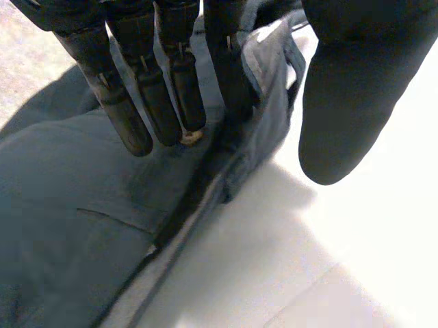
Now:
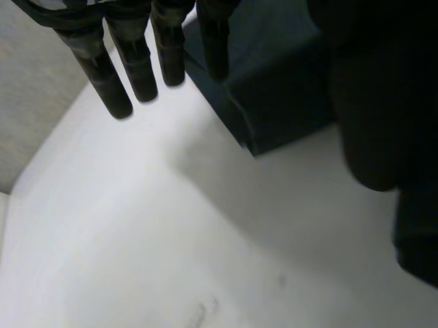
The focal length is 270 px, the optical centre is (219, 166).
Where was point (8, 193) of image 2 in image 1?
out of view
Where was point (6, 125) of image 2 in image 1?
out of view
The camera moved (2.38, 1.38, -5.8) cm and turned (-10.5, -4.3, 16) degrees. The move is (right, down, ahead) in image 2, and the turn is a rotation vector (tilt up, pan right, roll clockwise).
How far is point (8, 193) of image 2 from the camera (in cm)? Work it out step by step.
Match in image 1: out of view, so can't triangulate
Estimated depth ~ 58.7 cm
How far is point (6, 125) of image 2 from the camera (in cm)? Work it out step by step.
Match in image 1: out of view, so can't triangulate
Estimated depth ~ 54.0 cm
